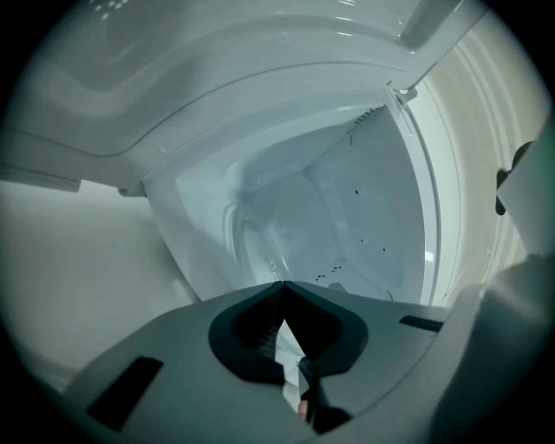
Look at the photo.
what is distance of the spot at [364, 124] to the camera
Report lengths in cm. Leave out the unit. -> 9.9
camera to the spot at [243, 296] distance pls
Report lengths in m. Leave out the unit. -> 0.077
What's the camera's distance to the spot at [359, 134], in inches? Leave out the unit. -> 4.5
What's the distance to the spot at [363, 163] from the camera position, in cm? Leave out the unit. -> 13.4
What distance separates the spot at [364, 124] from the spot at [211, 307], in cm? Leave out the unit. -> 19.4
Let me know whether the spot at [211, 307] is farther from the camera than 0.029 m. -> yes
